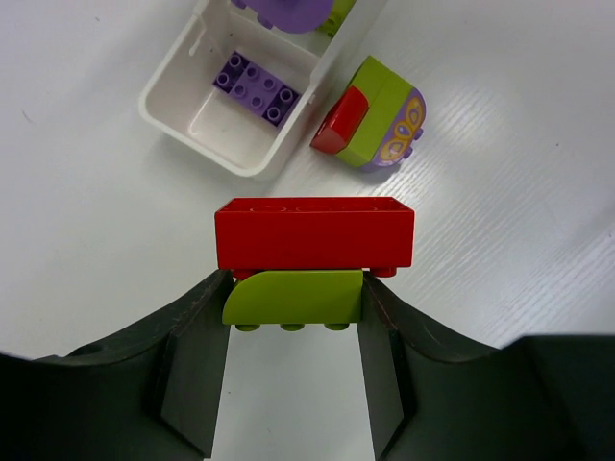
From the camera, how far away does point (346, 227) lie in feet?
0.391

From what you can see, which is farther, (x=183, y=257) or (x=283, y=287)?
(x=183, y=257)

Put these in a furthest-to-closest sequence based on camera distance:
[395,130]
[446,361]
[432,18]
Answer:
1. [432,18]
2. [395,130]
3. [446,361]

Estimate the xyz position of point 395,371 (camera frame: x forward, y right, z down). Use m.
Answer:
(0.081, 0.018, 0.030)

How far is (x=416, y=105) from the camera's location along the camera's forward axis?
0.862 ft

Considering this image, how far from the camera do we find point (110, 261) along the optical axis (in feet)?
0.972

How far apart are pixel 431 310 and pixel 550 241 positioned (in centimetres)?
10.2

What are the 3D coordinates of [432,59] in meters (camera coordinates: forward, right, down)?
(0.298, 0.097, -0.137)

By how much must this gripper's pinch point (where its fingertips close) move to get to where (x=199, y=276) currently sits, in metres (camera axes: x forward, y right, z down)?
(0.141, -0.080, 0.016)

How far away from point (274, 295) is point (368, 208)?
1.66 inches

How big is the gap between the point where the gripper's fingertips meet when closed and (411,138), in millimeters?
160

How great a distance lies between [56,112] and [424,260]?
0.324 meters

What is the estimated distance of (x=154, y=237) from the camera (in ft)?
0.972

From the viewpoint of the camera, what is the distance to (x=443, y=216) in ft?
0.932

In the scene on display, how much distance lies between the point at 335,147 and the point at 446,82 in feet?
0.363

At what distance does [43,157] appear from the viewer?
309mm

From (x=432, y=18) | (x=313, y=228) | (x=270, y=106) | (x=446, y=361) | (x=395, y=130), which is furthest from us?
(x=432, y=18)

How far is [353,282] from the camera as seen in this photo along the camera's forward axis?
12.2 cm

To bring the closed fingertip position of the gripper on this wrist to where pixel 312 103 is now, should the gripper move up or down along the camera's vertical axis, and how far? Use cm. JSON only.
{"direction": "up", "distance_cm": 10.7}

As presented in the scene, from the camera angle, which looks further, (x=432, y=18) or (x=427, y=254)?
(x=432, y=18)

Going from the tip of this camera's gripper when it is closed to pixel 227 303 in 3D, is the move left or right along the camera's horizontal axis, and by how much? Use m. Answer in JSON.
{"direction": "left", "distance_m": 0.021}

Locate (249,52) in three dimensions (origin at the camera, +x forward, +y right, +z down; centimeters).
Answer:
(29.9, -4.9, -14.3)

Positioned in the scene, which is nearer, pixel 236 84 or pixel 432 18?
pixel 236 84

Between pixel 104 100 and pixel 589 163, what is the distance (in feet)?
1.277

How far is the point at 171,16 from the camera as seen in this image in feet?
1.039

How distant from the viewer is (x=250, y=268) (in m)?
0.121

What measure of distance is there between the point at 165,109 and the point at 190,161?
0.046 m
